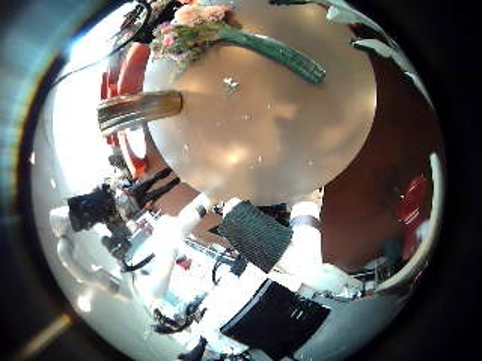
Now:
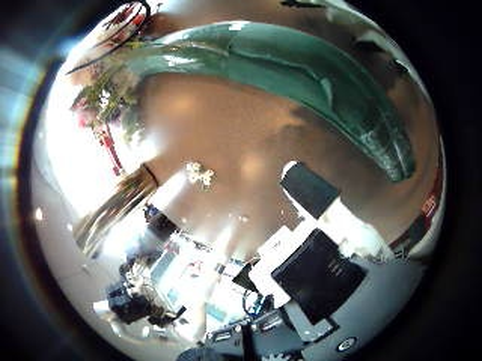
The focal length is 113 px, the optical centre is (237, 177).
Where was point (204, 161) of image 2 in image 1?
[234, 79]
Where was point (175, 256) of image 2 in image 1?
[149, 236]
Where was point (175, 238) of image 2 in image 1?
[150, 218]
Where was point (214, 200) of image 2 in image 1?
[229, 106]
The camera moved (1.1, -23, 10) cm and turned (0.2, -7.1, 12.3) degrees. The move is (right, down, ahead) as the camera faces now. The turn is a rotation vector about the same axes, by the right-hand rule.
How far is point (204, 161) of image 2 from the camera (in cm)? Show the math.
Same point in image 1: (234, 79)
Lens distortion: too large to triangulate
Depth by eye ≈ 14.0 cm
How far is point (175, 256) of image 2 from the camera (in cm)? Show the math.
Same point in image 1: (149, 236)
Lens distortion: too large to triangulate
Depth by eye ≈ 411.9 cm
